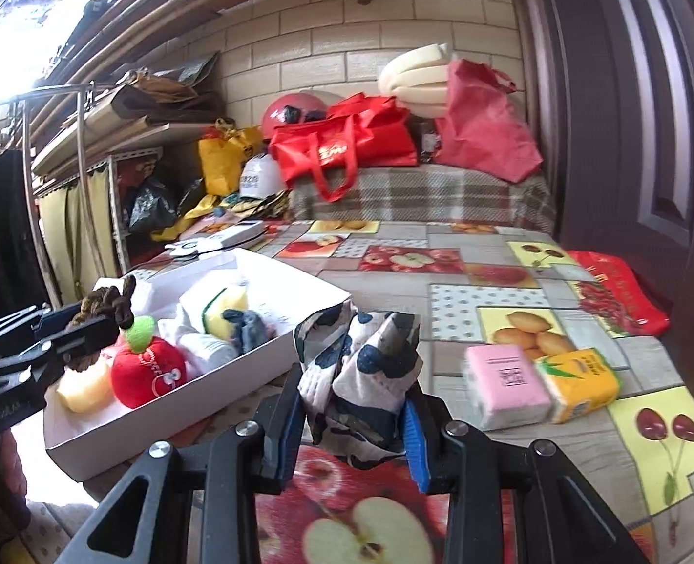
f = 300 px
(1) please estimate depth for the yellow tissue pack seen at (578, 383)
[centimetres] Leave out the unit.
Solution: 16.5
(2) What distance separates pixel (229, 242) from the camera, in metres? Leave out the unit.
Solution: 0.527
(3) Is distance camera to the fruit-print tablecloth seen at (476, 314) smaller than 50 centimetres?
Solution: Yes.
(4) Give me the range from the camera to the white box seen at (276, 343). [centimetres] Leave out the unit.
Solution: 22.6
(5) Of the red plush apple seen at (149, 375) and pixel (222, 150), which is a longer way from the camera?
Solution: pixel (222, 150)
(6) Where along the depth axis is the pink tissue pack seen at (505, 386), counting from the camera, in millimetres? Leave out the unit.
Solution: 178
